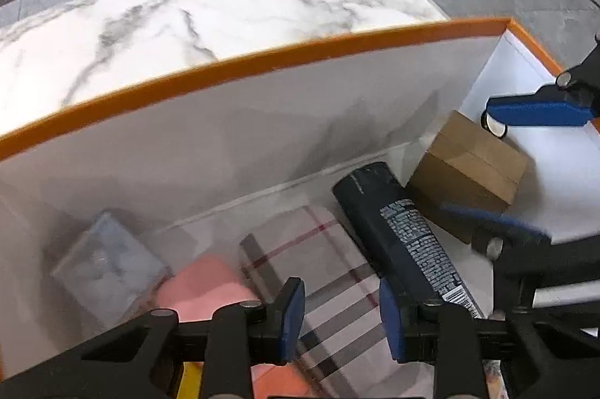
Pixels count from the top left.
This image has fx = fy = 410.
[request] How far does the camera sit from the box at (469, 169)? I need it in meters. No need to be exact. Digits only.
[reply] 0.22
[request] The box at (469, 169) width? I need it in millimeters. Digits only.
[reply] 55
